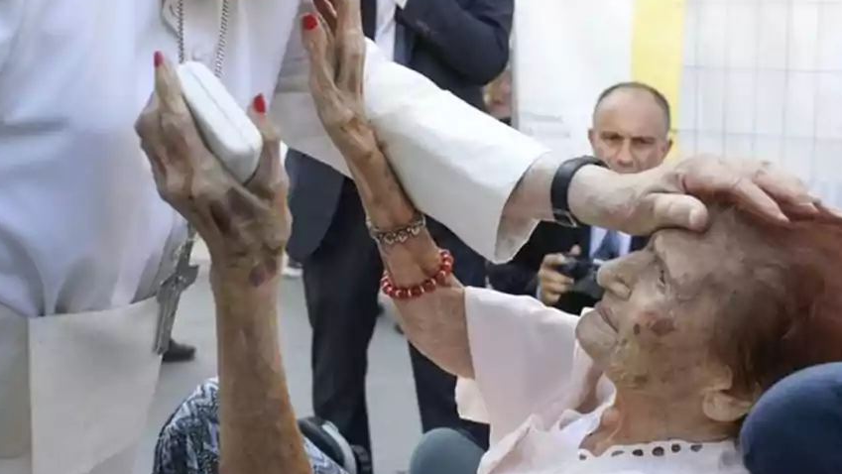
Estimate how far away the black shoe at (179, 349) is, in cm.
447.7
